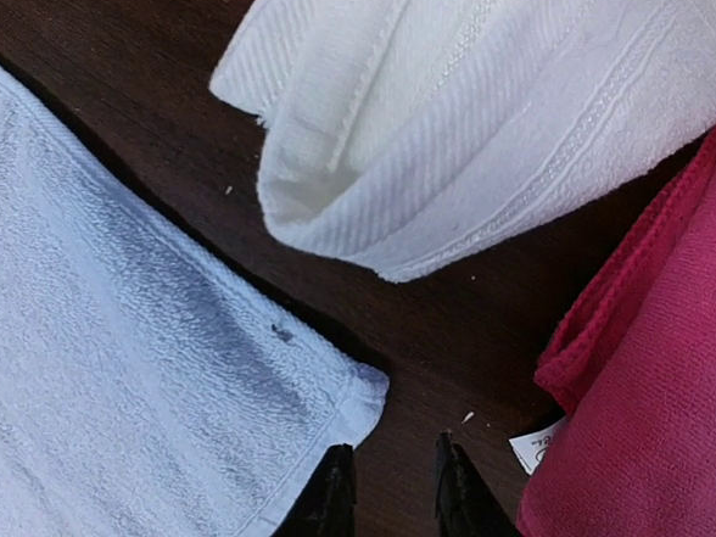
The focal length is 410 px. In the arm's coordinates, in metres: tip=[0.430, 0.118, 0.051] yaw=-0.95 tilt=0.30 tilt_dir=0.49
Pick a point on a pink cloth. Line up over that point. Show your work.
Pink cloth: at (658, 361)
Where the gripper would land: (391, 399)
Error right in the image ≈ 0.065 m
Error up in the image ≈ 0.024 m
Image right, in the arm's axes = (cos(yaw), sin(yaw)) = (cos(-0.95), sin(-0.95)) = (0.582, -0.813)
Image up, in the arm's axes = (-sin(yaw), cos(yaw)) = (0.813, 0.582)
Move = error right × image right + error up × image up = 0.065 × (0.582, -0.813) + 0.024 × (0.813, 0.582) = (0.057, -0.039) m
New position = tip + move = (0.430, 0.118) + (0.057, -0.039) = (0.487, 0.079) m
Length of the move = √(0.057² + (-0.039)²) = 0.069 m
Lined up to begin with (within 0.02 m)? 0.069 ≥ 0.02, so no
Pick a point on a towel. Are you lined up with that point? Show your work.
Towel: at (449, 99)
Where the gripper would land: (391, 399)
Error right in the image ≈ 0.011 m
Error up in the image ≈ 0.082 m
Image right, in the arm's axes = (cos(yaw), sin(yaw)) = (cos(-0.95), sin(-0.95)) = (0.582, -0.813)
Image up, in the arm's axes = (-sin(yaw), cos(yaw)) = (0.813, 0.582)
Move = error right × image right + error up × image up = 0.011 × (0.582, -0.813) + 0.082 × (0.813, 0.582) = (0.073, 0.039) m
New position = tip + move = (0.430, 0.118) + (0.073, 0.039) = (0.503, 0.157) m
Length of the move = √(0.073² + 0.039²) = 0.083 m
Lined up (within 0.02 m)? 0.083 ≥ 0.02, so no
